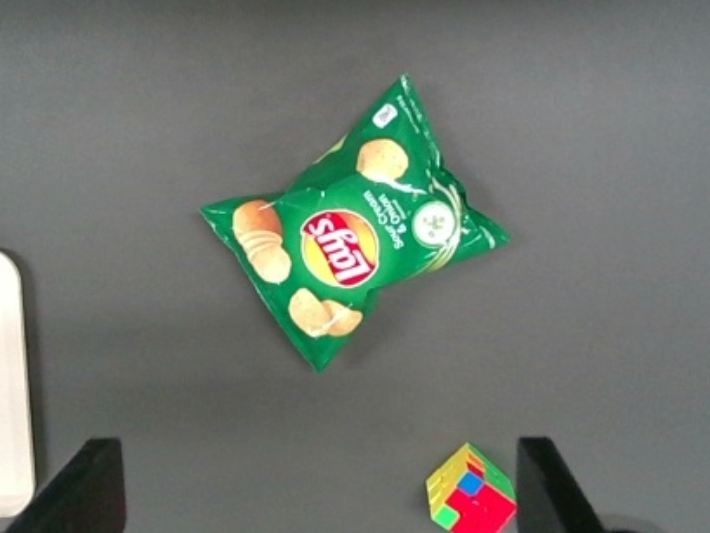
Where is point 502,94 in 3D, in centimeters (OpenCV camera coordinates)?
(11.6, -13.5, 53.0)

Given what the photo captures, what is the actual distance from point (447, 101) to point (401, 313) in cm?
17.5

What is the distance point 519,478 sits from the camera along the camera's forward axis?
145 mm

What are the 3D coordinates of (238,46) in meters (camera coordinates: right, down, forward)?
(-0.091, -0.173, 0.528)

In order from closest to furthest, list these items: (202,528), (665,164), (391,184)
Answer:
(391,184), (665,164), (202,528)

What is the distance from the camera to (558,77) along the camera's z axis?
1.728 feet

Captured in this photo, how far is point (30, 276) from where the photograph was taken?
574mm

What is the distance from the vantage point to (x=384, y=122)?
0.504 meters

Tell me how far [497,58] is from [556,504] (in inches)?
18.10

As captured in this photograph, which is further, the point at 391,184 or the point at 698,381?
the point at 698,381

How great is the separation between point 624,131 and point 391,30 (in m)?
0.199

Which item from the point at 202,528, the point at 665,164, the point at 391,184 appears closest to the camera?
the point at 391,184

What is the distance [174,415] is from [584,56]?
1.461 ft

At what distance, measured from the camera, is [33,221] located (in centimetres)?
56.3

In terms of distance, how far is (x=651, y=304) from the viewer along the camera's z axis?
0.564 m

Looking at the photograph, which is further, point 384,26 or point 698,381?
point 698,381

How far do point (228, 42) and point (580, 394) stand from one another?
40.5 centimetres

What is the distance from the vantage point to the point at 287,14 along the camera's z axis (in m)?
0.521

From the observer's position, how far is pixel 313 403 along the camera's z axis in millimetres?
590

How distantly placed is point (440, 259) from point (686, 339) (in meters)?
0.226

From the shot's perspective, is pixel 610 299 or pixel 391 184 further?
pixel 610 299

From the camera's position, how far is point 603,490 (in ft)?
2.032

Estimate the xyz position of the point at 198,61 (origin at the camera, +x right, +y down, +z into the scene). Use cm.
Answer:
(-12.3, -16.1, 53.1)
